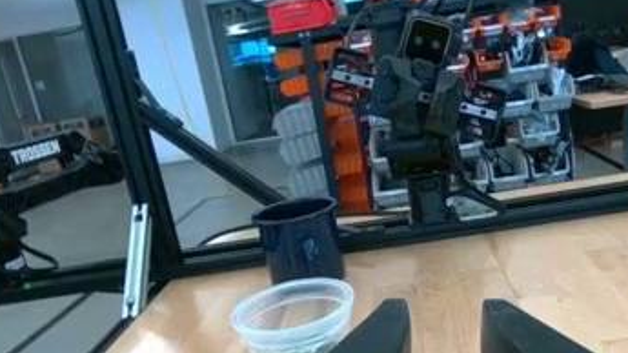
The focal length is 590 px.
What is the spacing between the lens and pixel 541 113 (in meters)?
2.265

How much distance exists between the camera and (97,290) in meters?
0.844

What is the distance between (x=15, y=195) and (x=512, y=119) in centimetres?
189.8

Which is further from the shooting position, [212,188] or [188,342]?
[212,188]

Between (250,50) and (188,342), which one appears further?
(250,50)

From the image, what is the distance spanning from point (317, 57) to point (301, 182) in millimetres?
634

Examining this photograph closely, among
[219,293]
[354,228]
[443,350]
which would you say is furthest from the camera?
[354,228]

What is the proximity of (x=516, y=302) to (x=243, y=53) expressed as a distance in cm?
532.9

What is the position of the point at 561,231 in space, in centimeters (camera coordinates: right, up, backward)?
(30.2, -6.7, -68.8)

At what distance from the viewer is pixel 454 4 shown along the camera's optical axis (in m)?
2.321

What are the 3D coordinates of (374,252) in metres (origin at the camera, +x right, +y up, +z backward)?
(0.079, -0.098, -0.756)

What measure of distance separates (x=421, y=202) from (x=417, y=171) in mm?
41

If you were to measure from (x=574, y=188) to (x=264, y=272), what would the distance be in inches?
17.58

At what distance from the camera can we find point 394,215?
830 millimetres

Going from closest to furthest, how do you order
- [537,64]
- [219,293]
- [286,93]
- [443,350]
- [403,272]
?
[443,350]
[403,272]
[219,293]
[537,64]
[286,93]

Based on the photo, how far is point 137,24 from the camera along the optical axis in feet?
18.802

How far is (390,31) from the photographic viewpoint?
0.652 m

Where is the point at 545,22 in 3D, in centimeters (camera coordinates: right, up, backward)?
(91.1, 60.5, -227.9)

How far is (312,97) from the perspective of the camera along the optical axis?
2.802 metres

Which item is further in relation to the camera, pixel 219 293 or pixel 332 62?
pixel 219 293

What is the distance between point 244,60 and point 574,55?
11.877 ft

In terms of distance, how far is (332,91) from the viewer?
60.5cm

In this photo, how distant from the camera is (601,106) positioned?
2.206m
